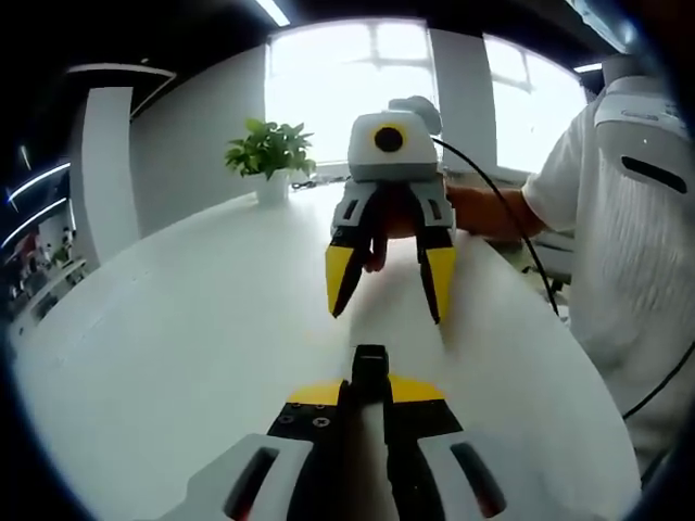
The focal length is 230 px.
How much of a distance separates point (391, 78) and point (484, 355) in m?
2.537

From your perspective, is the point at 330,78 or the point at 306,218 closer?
the point at 306,218

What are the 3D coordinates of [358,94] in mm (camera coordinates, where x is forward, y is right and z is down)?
(1785, 17, -1758)

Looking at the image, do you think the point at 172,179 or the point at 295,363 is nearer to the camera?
the point at 295,363

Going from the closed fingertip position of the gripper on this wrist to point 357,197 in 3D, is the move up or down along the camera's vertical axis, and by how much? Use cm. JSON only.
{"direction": "up", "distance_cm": 11.8}

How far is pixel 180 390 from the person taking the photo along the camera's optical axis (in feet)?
0.368

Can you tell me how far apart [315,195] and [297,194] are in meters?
0.132

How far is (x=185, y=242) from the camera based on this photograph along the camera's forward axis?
17.86 inches

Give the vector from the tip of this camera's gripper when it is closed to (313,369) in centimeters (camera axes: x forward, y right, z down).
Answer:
(1.5, -2.6, 1.4)

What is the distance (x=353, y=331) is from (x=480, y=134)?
97.34 inches

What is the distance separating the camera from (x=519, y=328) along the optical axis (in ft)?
0.498

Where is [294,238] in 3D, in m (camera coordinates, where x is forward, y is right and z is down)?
(0.387, -0.108, -0.058)

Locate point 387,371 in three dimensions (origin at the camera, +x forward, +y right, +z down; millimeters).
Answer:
(126, 18, 59)

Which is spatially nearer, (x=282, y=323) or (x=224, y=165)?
(x=282, y=323)

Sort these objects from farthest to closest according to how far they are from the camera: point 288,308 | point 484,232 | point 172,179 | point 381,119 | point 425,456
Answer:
point 172,179, point 484,232, point 288,308, point 381,119, point 425,456

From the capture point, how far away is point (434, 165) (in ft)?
0.580

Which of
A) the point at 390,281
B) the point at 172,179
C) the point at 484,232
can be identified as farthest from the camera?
the point at 172,179

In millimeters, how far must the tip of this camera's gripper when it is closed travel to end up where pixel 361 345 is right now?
20

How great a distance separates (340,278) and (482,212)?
0.862 ft

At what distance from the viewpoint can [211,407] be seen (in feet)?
0.346

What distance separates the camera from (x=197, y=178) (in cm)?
199.0

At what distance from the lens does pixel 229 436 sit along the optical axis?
0.090m

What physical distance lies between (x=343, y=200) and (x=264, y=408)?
0.578ft

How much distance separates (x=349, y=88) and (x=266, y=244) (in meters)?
2.258

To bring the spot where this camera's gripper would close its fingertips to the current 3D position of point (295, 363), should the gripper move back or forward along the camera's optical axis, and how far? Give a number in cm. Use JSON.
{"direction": "forward", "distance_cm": 2.1}

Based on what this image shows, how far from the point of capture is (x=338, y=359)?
0.484 ft

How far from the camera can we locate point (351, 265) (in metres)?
0.162
